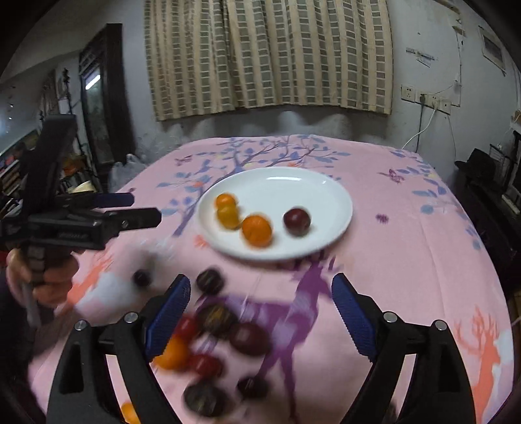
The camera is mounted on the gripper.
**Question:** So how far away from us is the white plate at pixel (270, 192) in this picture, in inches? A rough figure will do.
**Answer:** 15 inches

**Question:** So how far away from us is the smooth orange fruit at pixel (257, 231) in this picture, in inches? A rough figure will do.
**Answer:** 10 inches

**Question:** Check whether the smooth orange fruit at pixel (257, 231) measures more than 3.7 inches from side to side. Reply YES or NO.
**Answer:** NO

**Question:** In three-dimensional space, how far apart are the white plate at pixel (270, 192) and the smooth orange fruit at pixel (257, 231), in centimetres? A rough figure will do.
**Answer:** 15 centimetres

